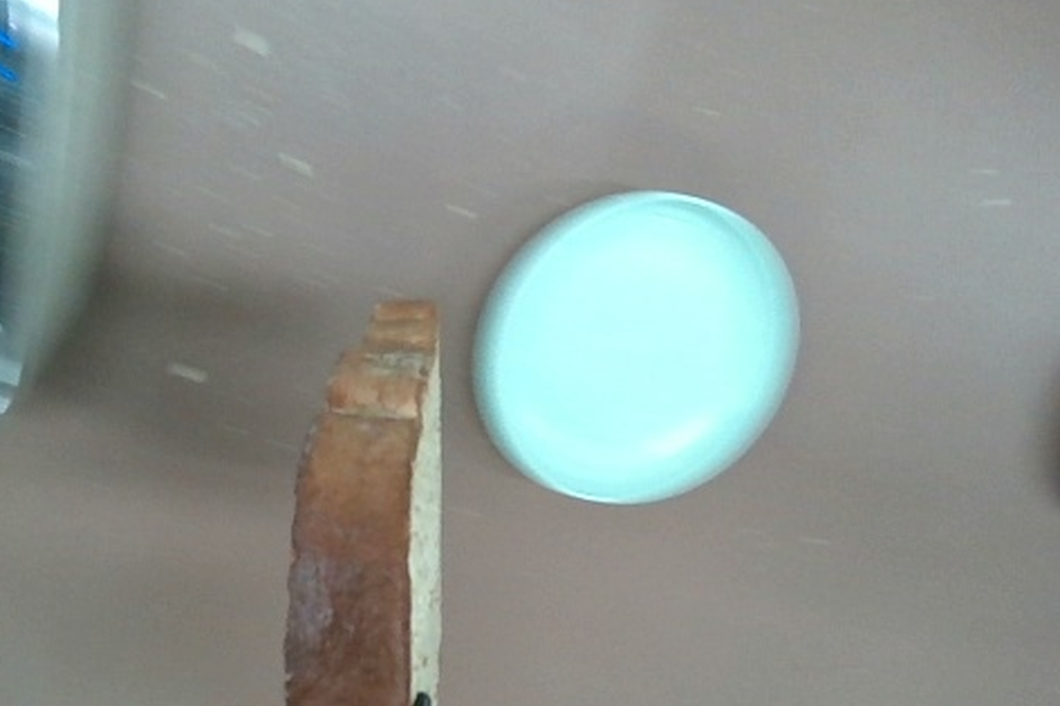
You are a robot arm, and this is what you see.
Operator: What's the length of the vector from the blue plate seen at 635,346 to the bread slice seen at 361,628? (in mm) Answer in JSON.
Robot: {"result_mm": 453}
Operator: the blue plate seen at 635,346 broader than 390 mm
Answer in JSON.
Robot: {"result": false}
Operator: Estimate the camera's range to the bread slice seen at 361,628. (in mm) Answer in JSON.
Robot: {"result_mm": 118}
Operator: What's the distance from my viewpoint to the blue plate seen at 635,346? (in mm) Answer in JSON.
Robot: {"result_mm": 543}
